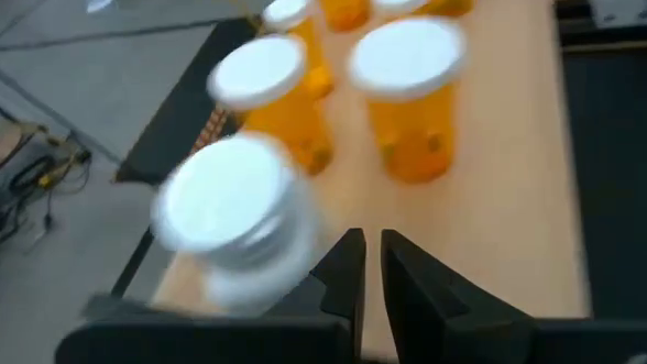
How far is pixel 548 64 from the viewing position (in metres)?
0.20

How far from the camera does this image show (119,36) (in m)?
3.16

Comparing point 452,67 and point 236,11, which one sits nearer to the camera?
point 452,67

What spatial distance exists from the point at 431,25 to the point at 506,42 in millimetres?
102

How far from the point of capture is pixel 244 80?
15.8cm

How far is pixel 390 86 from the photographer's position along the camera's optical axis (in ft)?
0.43

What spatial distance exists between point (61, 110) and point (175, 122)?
115.3cm

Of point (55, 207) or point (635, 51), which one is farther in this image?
point (55, 207)

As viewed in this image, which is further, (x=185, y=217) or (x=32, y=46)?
(x=32, y=46)

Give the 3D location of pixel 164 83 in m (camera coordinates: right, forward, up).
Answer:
(-1.067, 2.438, 0.664)

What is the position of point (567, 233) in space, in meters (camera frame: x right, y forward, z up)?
(0.096, 0.136, -0.021)

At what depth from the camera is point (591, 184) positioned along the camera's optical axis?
29.6cm

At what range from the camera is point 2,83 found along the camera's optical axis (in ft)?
10.34

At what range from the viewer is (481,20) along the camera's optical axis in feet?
0.77

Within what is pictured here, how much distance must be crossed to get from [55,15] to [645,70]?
5.10 meters

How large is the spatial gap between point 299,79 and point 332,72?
0.323 ft

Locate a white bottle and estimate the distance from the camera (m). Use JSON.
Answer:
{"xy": [234, 224], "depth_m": 0.097}

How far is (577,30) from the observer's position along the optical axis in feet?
1.27
